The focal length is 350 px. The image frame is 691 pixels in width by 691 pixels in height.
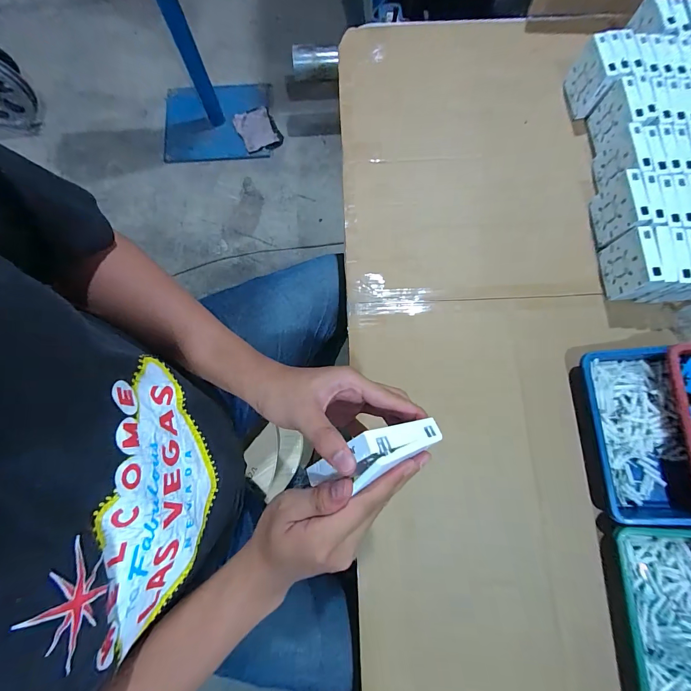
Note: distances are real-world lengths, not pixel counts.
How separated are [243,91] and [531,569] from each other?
194.0 cm

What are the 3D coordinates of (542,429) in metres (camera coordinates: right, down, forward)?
(0.309, 0.131, 0.548)

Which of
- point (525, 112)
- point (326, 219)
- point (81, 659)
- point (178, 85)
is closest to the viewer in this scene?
point (81, 659)

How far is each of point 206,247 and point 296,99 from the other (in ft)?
2.718

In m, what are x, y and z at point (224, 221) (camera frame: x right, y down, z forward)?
(-0.492, -0.505, 1.426)

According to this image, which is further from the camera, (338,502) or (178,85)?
(178,85)

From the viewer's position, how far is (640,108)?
539 millimetres

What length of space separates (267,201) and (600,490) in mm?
1424

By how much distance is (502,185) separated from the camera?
2.059 feet

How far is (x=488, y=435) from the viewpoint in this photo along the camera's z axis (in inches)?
22.22

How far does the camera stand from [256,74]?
1.829 metres

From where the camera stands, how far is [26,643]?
0.173 meters

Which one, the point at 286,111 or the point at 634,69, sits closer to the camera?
the point at 634,69

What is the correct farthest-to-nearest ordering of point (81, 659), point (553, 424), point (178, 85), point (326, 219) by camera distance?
point (178, 85) > point (326, 219) > point (553, 424) > point (81, 659)

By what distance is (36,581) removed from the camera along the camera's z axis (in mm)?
179

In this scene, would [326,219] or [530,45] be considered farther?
[326,219]

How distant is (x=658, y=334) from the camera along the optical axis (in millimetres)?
548

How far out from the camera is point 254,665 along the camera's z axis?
0.462 m

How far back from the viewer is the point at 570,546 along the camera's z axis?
471 millimetres

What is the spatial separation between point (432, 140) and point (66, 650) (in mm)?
768

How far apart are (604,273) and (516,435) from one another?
298 millimetres

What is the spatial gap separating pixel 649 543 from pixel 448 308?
419mm

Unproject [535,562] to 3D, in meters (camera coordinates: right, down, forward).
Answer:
(0.260, 0.296, 0.477)
